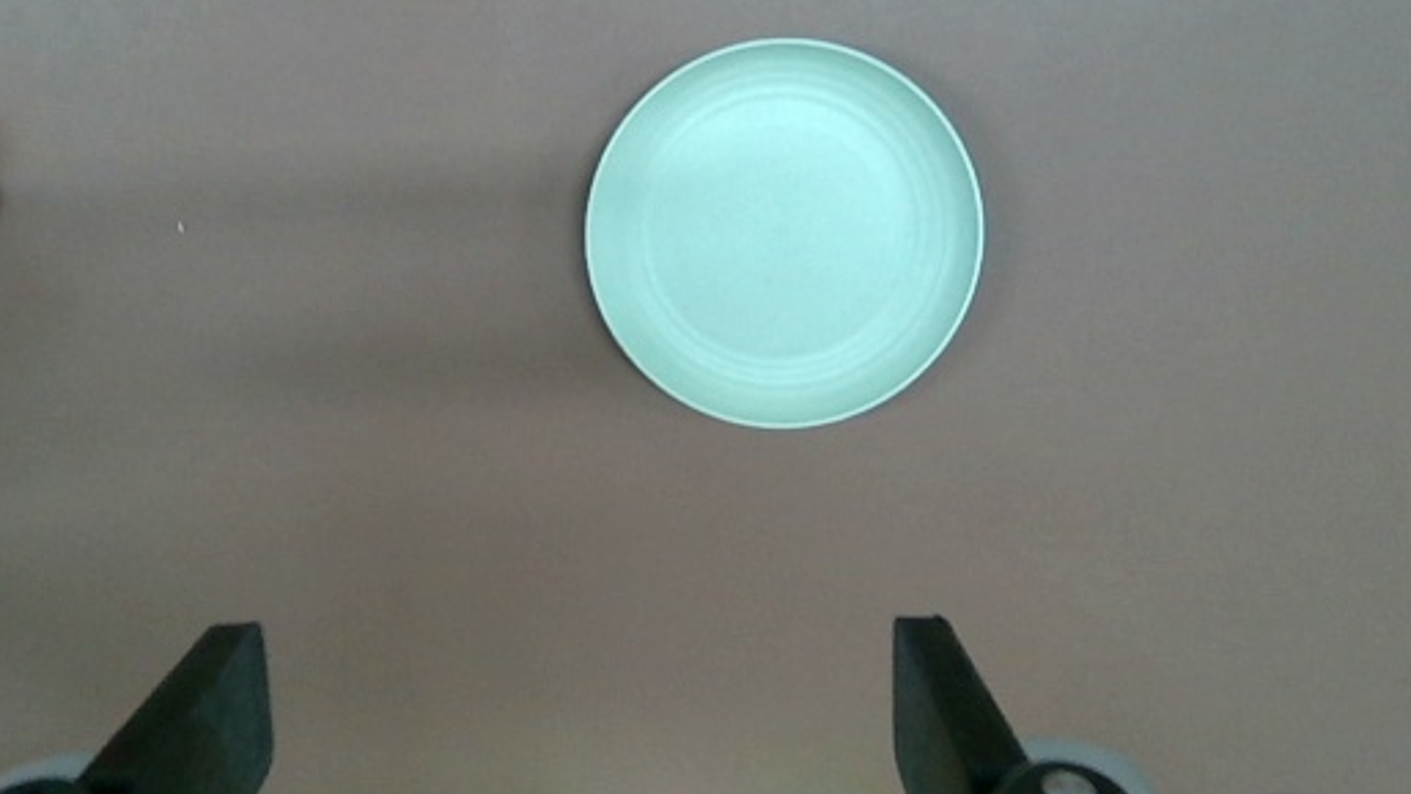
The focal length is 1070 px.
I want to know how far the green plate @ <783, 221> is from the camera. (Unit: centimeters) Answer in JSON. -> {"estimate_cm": 61.6}
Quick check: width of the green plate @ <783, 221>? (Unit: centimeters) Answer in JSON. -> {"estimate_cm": 22.5}
